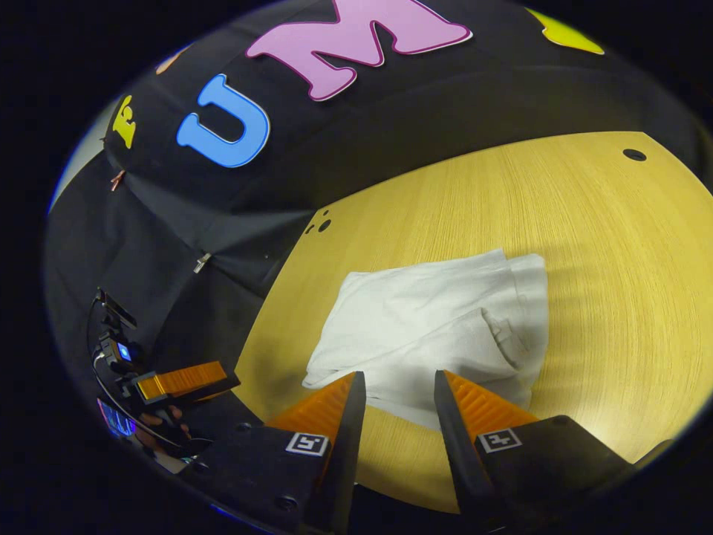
**Checking: how far is the trousers at 438,326 from my camera right now in cm? Tell me briefly.**
25.4cm.

**Which is the more faraway one, the spot at 307,345 or the spot at 408,201? Answer in a sentence.**
The spot at 408,201 is more distant.

**Estimate depth: the spot at 425,365. Report lengths in cm. Tell me briefly.**
Approximately 22.3cm.

**Estimate the distance between the camera and the spot at 414,438. Report lengths in cm. Tell me briefly.**
Around 20.2cm.

**In this picture, how far from the camera is the spot at 446,254 in cm? Answer in a sentence.**
It's roughly 37.4cm from the lens.

